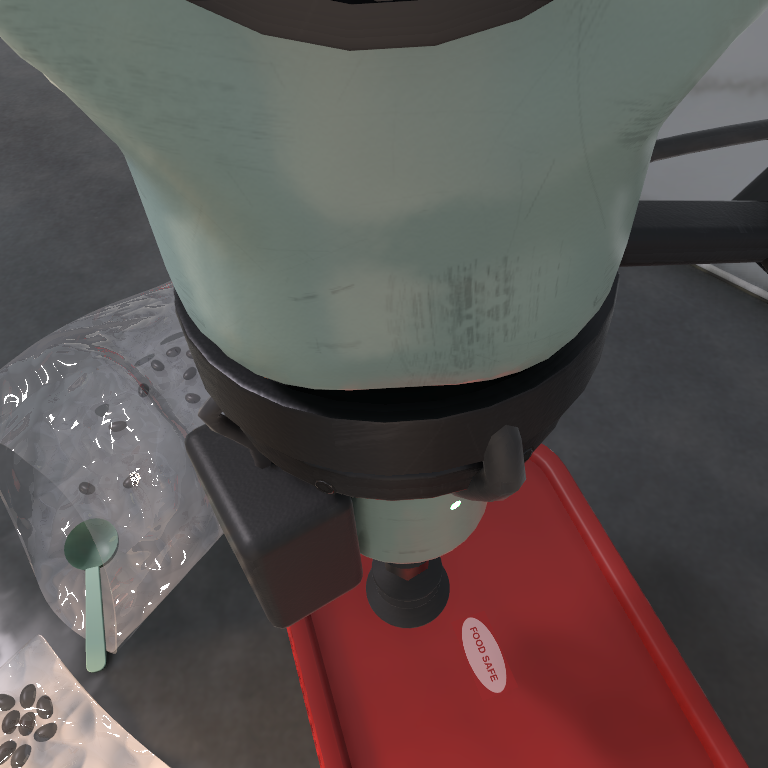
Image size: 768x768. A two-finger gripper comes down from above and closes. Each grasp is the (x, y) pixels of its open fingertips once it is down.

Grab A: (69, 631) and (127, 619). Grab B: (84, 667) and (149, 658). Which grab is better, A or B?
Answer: A

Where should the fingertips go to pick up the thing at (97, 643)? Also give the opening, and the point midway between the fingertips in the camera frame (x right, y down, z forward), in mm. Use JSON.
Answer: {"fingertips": [[68, 611], [131, 605]], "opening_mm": 33, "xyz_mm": [-152, 120, 367]}

